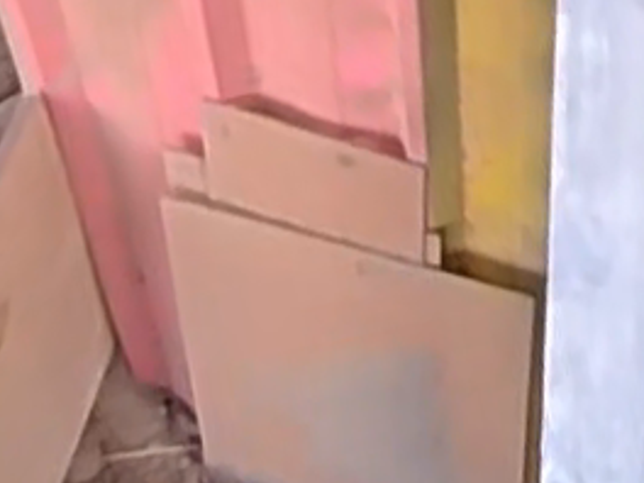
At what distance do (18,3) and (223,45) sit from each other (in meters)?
0.272

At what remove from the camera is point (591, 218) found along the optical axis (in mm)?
1151

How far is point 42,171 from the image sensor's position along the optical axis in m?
1.728

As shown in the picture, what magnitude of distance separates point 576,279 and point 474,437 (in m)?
0.656

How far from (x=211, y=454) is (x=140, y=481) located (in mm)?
123

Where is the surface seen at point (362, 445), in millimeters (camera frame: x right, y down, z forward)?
(54, 267, 1916)

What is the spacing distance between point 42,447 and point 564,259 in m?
0.965

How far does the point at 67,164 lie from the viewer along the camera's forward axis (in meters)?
1.805

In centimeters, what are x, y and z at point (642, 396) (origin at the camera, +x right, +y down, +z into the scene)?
(28.5, 13.8, 127.3)

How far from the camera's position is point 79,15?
5.173 ft

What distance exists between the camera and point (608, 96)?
1.057 meters

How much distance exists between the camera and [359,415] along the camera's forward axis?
1.880 m

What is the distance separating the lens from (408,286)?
1687mm

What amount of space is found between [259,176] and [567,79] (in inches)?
23.82

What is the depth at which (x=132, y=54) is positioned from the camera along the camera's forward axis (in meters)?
1.585

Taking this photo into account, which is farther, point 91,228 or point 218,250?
point 91,228

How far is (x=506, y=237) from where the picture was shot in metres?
1.562

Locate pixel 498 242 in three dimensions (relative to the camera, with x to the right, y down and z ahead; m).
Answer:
(0.193, 0.002, 1.566)

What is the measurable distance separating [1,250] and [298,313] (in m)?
0.359
